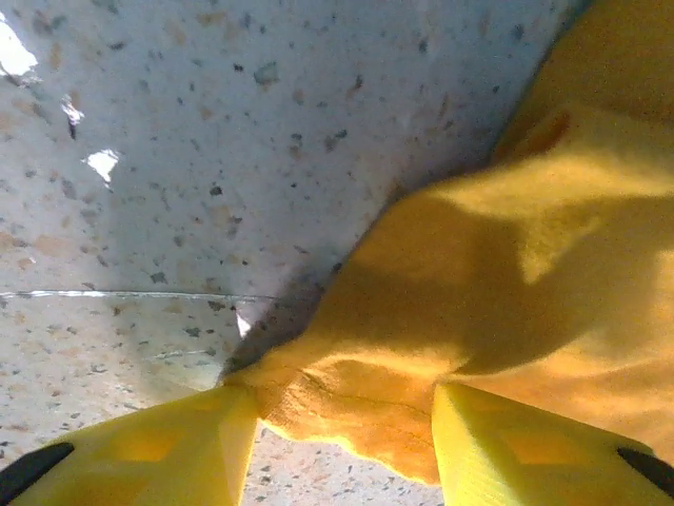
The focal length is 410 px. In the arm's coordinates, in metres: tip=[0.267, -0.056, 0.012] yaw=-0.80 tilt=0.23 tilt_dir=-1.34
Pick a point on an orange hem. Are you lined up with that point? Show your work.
Orange hem: at (358, 395)
Spot straight below the gripper: (342, 403)
Offset right in the picture ≈ 0.004 m
Offset up in the picture ≈ 0.000 m
Picture right, in the arm's axes = (cos(yaw), sin(yaw)) = (cos(-0.80), sin(-0.80)) = (0.697, -0.717)
Picture up, in the arm's axes = (-sin(yaw), cos(yaw)) = (0.717, 0.697)
Move = offset right × picture right + offset up × picture up = 0.004 × (0.697, -0.717) + 0.000 × (0.717, 0.697) = (0.003, -0.003) m
Target = tip + move = (0.267, -0.056) + (0.003, -0.003) = (0.270, -0.059) m
Length of the move = √(0.003² + (-0.003)²) = 0.004 m
Lined up (within 0.02 m)? 0.004 < 0.02, so yes
